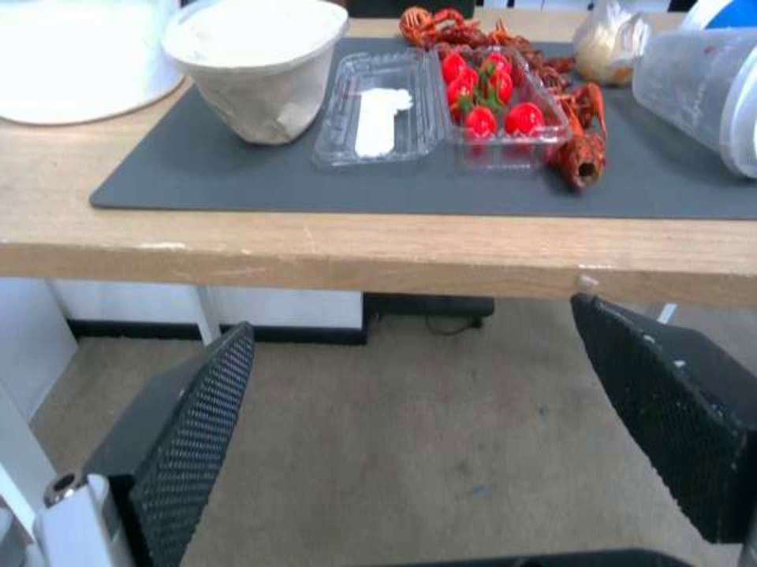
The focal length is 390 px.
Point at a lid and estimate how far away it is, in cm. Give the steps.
Location: (382, 115)
Endpoints: (325, 110), (445, 102)
Size in pixels = √((445 − 325)² + (110 − 102)²) = 120 px
True size ≈ 12.1 cm
Distance from the camera = focal length × true size / size in pixels = 390 × 12.1 / 120 = 39.3 cm
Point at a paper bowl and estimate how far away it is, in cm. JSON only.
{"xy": [282, 38], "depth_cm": 41.4}
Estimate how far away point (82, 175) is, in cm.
33.2
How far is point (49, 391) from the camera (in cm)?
121.1
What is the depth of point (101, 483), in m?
0.064
